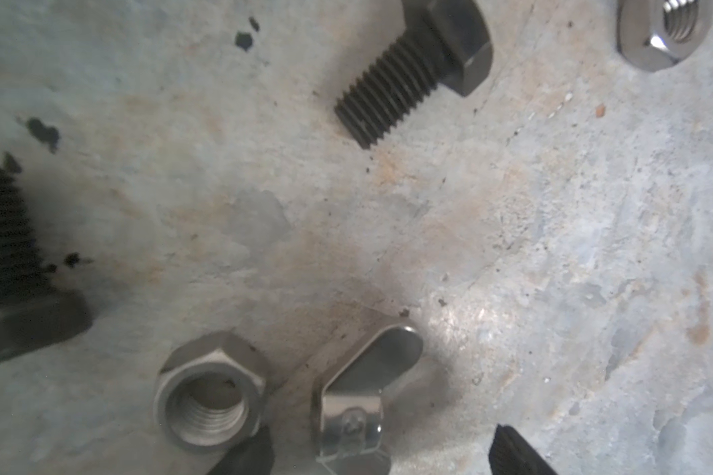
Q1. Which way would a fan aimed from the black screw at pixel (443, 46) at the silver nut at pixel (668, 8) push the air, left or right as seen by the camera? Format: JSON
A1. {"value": "right"}

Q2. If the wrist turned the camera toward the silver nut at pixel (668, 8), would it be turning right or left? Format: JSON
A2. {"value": "right"}

